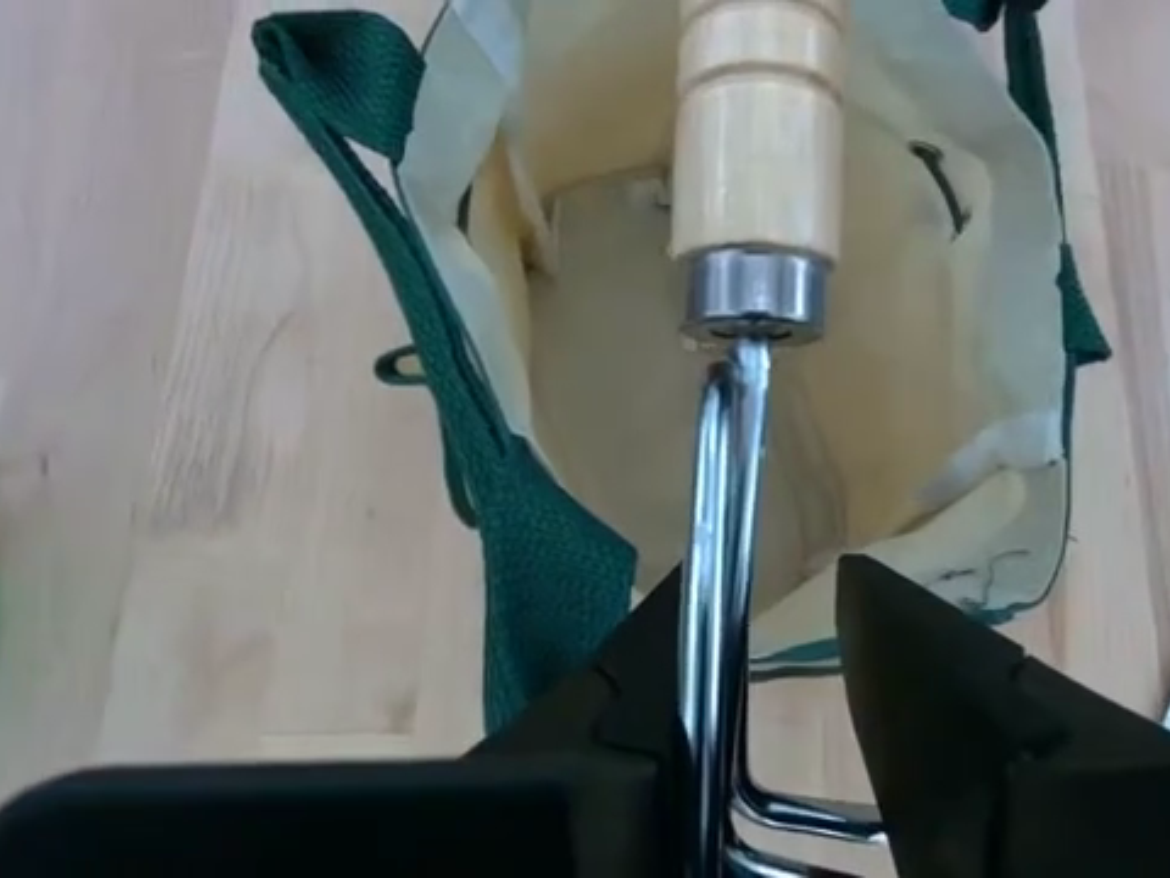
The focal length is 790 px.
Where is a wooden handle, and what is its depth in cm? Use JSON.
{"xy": [756, 147], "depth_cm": 8.7}
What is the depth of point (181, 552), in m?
0.257
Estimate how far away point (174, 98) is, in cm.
29.5
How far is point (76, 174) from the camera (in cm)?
28.2
